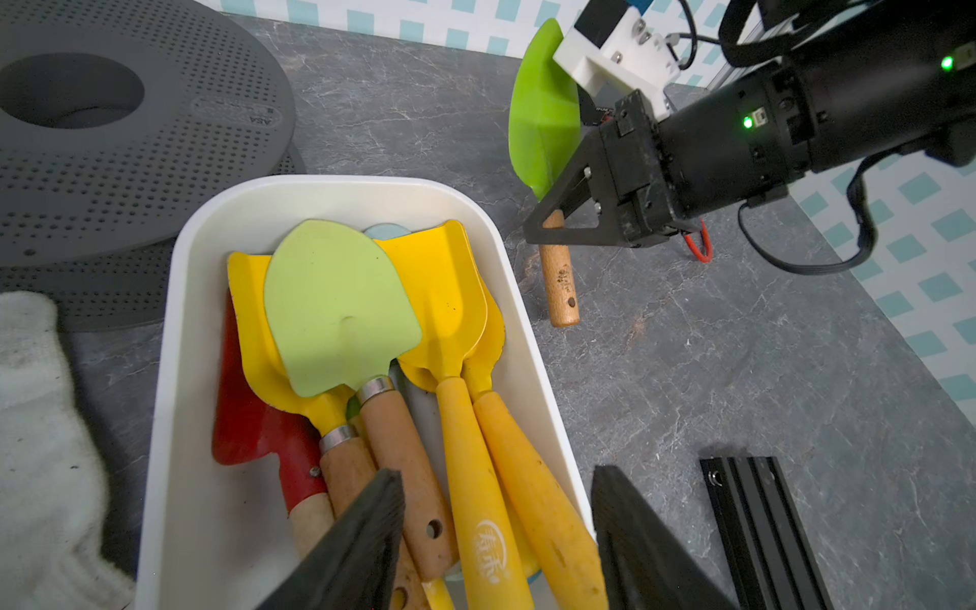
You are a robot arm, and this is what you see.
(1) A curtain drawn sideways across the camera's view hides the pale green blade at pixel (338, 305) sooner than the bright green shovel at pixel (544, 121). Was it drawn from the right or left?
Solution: left
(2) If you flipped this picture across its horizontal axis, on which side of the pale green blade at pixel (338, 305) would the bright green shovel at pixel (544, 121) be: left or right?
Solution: right
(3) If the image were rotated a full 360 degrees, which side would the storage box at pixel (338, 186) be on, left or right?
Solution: left
